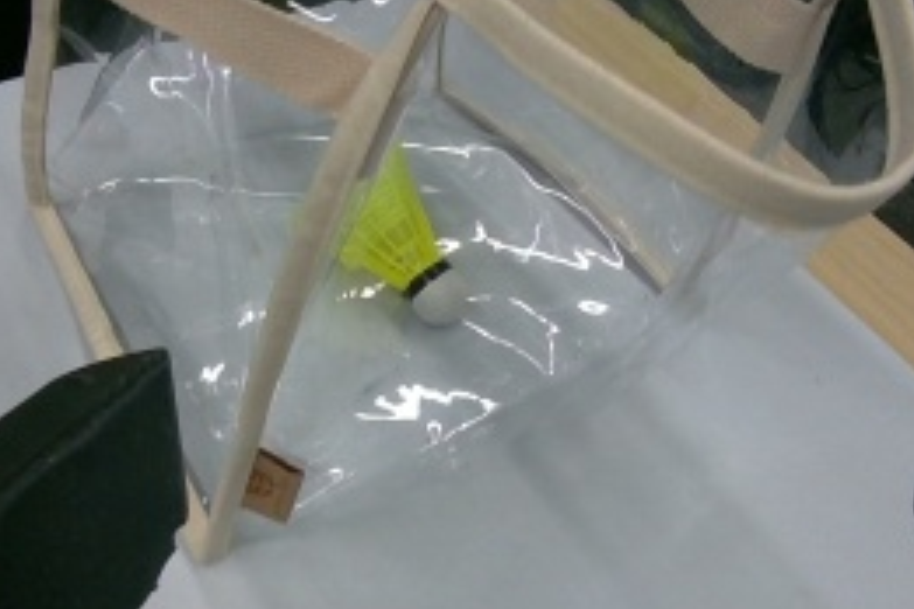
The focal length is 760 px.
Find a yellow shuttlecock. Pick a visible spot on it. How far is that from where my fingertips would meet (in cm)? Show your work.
Where the fingertips would meet: pixel (545, 376), depth ~ 11.2 cm
Yellow shuttlecock: pixel (390, 250), depth ~ 33.6 cm
Ahead = object depth - fingertip depth = 33.6 - 11.2 = 22.4 cm
Right of the fingertips ~ -5.1 cm
Down from the fingertips ~ -4.2 cm
Distance = sqrt(ahead**2 + right**2 + down**2) = sqrt(22.4**2 + (-5.1)**2 + (-4.2)**2) = 23.4 cm
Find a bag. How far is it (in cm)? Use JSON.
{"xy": [457, 138], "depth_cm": 42.3}
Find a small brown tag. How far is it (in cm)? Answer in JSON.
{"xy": [271, 491], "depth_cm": 25.7}
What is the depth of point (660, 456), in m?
0.322
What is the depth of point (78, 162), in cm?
35.2
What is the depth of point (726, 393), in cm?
34.6
